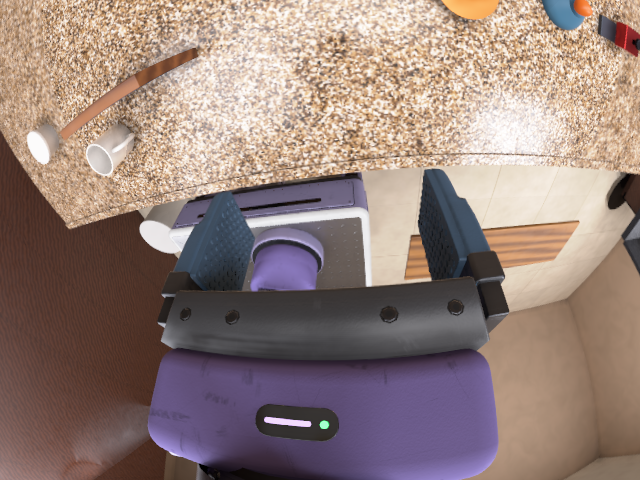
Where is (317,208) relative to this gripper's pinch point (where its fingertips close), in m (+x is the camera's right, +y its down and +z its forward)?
(-0.010, -0.057, 0.466)

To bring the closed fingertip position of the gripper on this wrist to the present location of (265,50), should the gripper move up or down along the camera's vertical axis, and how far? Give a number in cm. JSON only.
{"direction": "up", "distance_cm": 29.9}

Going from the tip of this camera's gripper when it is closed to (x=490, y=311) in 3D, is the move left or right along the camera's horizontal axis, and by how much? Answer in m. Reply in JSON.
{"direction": "right", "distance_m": 0.045}

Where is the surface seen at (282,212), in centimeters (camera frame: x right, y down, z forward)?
(-9.0, -6.6, 61.0)

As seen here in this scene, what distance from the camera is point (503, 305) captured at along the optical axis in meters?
0.06

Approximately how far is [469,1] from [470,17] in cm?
2.9

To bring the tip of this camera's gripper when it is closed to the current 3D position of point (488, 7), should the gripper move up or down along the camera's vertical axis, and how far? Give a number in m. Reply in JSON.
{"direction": "up", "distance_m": 0.351}

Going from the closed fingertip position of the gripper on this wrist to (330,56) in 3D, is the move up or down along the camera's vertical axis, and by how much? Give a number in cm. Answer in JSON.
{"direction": "up", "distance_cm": 28.6}

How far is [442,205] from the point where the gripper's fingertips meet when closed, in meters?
0.06

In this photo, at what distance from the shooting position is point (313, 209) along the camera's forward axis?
59.6cm

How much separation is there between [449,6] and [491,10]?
78mm

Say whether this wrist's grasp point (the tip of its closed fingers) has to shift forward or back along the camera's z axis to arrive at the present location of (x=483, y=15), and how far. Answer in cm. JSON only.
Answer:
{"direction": "forward", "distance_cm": 10.2}

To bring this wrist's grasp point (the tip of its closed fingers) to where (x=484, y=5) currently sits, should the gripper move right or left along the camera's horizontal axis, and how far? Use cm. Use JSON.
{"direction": "right", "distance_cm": 25.4}

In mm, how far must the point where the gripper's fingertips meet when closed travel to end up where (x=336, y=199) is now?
478

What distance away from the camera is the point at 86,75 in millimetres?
309

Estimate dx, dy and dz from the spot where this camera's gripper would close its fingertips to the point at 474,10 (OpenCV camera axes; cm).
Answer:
(23.7, -34.2, 10.0)

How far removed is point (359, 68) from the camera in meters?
0.36

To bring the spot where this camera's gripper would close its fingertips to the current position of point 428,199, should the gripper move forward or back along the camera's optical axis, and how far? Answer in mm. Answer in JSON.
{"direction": "back", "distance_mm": 24}

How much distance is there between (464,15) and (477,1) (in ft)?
0.13

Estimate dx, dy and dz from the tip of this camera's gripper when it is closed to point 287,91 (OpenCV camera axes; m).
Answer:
(-0.062, -0.246, 0.268)
